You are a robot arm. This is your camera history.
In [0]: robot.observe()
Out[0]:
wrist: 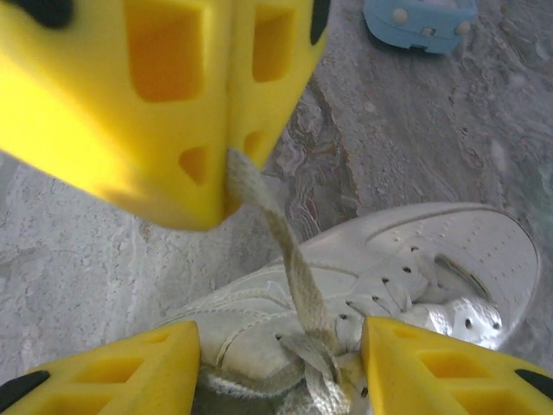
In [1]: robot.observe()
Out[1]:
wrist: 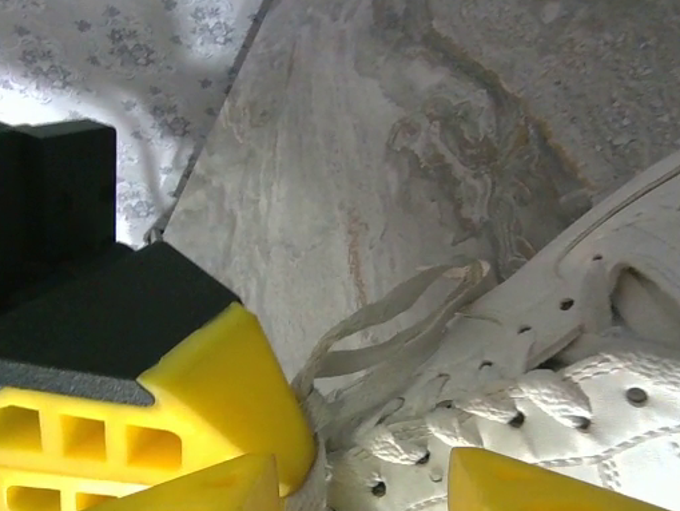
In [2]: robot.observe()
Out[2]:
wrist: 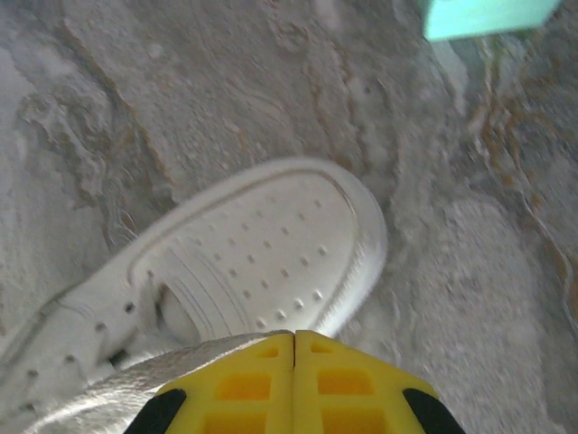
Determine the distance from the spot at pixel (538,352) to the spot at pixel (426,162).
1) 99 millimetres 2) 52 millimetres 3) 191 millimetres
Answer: 1
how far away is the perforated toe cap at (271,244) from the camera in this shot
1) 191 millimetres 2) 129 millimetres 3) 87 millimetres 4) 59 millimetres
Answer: 2
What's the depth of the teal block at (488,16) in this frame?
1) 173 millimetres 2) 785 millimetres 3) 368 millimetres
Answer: 1
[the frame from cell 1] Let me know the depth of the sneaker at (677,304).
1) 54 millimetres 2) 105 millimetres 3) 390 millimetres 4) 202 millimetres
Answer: 2
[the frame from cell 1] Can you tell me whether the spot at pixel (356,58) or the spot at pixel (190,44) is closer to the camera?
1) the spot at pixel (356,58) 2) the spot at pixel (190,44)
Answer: 1
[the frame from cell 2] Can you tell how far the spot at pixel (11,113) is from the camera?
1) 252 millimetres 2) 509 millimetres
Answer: 1
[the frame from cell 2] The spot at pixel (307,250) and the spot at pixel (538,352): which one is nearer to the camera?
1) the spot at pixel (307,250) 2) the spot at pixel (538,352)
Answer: 1
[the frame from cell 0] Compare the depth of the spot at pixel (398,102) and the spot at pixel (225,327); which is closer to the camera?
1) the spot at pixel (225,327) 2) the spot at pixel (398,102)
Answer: 1
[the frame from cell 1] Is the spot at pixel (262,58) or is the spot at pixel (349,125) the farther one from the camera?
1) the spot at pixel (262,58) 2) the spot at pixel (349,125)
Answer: 1
